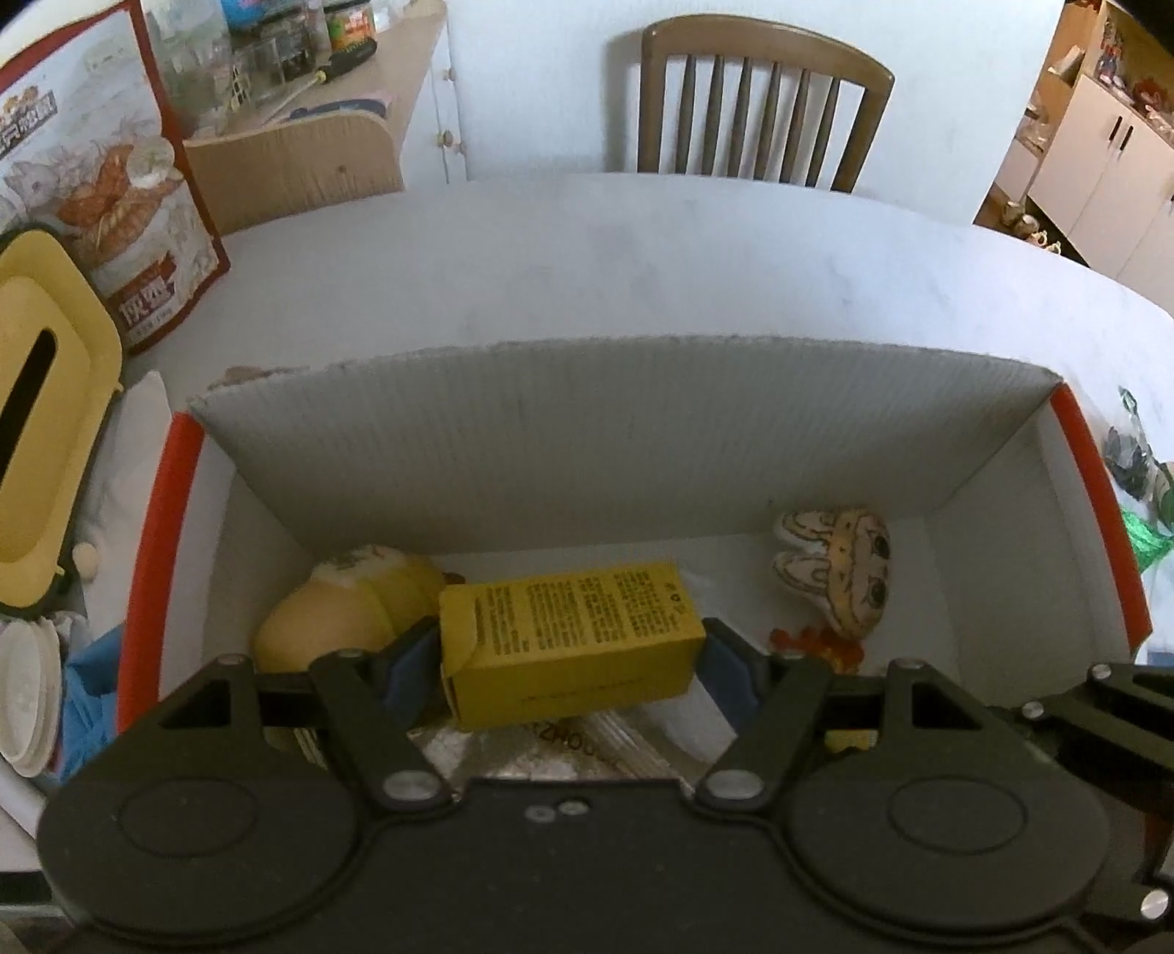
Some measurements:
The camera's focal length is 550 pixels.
From where this photo was taken, how far away is the yellow box seen at column 564, row 643 in centimeters? A rough figure will do. Leave out the unit.
12
In the real world, how long is the yellow box seen at column 564, row 643 in centimeters? A rough figure will do. Leave out the unit.
6
